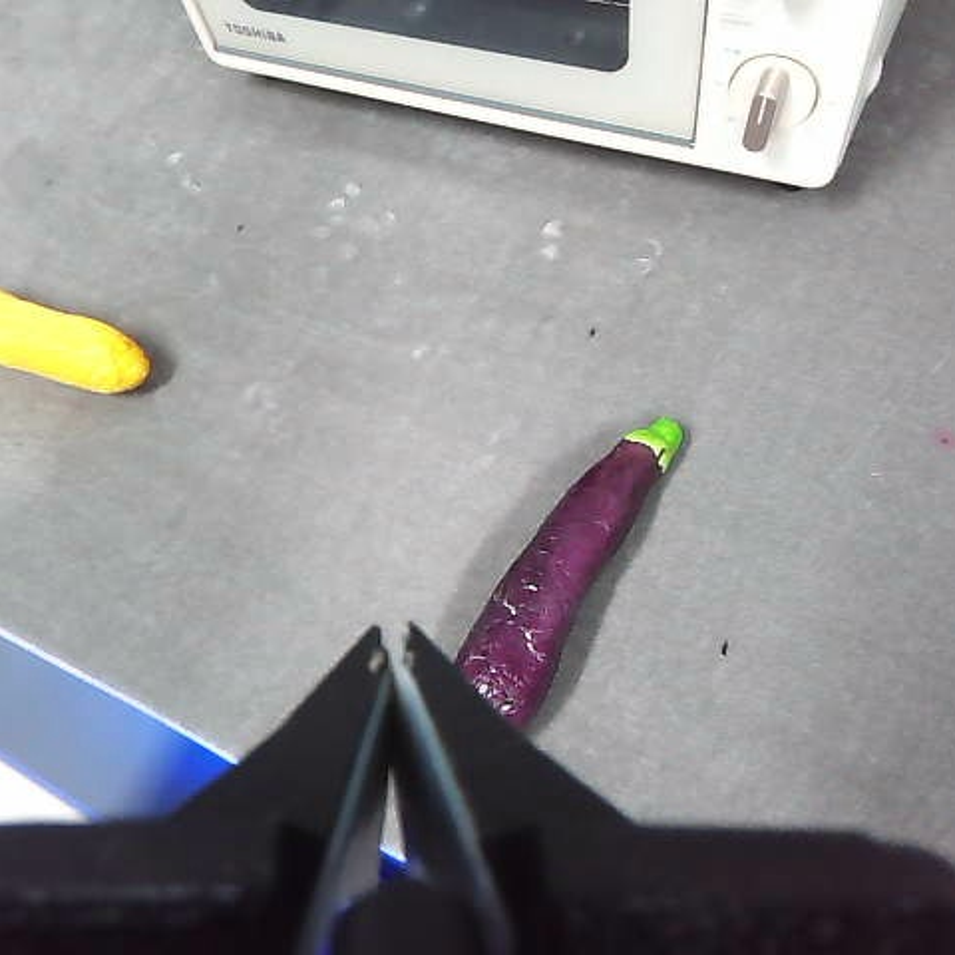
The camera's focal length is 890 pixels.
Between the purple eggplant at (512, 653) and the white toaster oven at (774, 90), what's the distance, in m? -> 0.252 metres
